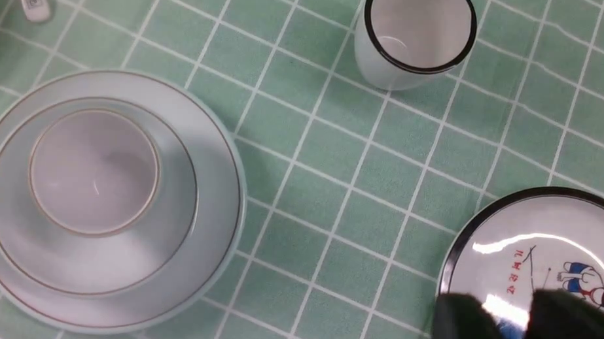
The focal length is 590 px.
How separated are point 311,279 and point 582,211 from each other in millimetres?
213

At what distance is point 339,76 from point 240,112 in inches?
3.29

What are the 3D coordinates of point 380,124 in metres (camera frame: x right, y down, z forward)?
(0.061, -0.035, 0.463)

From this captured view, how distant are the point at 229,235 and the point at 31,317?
0.465 ft

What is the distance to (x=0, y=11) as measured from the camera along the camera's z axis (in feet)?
1.418

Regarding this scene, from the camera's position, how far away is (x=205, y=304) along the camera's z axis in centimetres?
41.4

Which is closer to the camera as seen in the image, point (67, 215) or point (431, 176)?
point (67, 215)

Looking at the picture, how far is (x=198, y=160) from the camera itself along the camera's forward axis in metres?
0.417

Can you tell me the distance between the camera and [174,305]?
0.395 meters

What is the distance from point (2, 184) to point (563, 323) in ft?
1.134

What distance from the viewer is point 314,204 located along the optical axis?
441 millimetres

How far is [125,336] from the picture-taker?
40.0 cm

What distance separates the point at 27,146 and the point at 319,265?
0.212 metres

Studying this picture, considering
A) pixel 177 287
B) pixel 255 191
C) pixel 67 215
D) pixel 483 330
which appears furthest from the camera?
pixel 255 191

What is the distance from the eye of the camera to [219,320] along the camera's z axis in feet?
1.355

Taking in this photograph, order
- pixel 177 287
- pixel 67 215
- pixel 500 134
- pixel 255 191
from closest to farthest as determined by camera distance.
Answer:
1. pixel 67 215
2. pixel 177 287
3. pixel 255 191
4. pixel 500 134

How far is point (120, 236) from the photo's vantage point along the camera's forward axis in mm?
356

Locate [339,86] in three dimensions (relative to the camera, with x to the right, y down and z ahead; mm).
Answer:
(29, -65, 464)

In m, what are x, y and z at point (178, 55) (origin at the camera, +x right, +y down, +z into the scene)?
(-0.093, -0.086, 0.448)

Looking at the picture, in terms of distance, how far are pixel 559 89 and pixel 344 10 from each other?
18.8 cm

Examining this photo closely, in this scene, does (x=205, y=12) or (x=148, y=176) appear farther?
(x=205, y=12)

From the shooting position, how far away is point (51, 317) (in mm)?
384

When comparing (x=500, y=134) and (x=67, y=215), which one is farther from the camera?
(x=500, y=134)
